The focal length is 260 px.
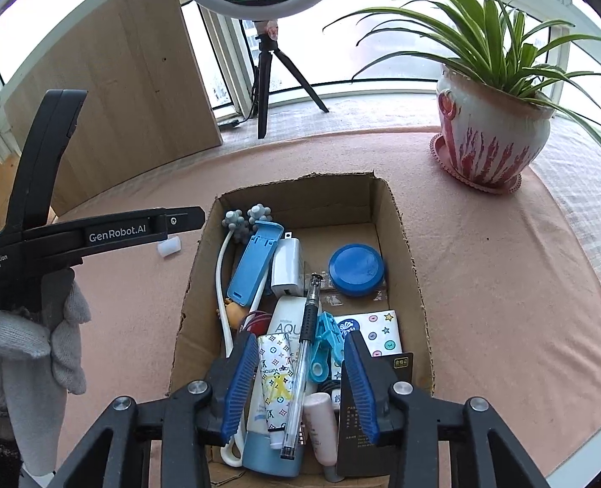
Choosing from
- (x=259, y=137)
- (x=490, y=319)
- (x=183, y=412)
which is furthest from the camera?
(x=259, y=137)

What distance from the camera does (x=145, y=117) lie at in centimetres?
40.0

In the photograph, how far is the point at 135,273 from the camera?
0.305 m

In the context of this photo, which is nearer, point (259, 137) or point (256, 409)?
point (256, 409)

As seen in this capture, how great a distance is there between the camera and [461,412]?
0.195 ft

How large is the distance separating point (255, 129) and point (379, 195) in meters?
0.340

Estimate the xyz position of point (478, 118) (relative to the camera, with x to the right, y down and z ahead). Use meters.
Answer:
(0.189, -0.142, 0.211)

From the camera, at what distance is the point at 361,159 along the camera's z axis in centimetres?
35.7

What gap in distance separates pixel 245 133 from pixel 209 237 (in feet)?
1.050

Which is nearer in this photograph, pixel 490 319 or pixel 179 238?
pixel 490 319

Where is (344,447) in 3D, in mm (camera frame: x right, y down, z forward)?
(29, 131, 131)

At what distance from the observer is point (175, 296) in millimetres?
271

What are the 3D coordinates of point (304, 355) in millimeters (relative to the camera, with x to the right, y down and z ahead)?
(3, 75, 166)

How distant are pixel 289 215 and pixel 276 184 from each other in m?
0.040

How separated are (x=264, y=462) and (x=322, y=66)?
66.6 cm

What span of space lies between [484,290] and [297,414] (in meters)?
0.211

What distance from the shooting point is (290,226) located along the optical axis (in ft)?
0.943

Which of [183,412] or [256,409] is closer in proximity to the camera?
[183,412]

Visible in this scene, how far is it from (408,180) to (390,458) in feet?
1.022

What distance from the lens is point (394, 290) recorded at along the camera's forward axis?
0.680 feet

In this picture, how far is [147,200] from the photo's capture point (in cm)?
40.3

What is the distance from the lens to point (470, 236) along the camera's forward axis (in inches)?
9.89

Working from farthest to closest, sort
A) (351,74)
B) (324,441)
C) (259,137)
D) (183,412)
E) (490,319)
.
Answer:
1. (351,74)
2. (259,137)
3. (490,319)
4. (324,441)
5. (183,412)
